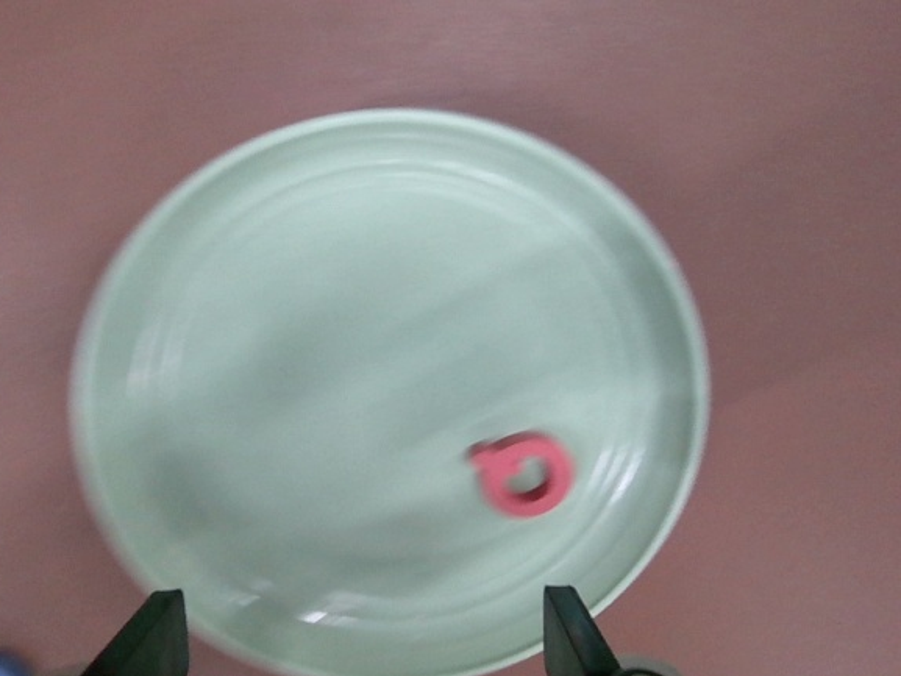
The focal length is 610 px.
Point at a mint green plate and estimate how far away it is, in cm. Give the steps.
Position in the image: (375, 292)
Edges: (72, 398), (706, 398)
Apparent size = 706 - 72 = 634 px
True size ≈ 19.6 cm
Depth = focal length × true size / apparent size = 610 × 19.6 / 634 = 18.9 cm
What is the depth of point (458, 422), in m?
0.214
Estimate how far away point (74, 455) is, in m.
0.217
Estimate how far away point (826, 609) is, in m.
0.254
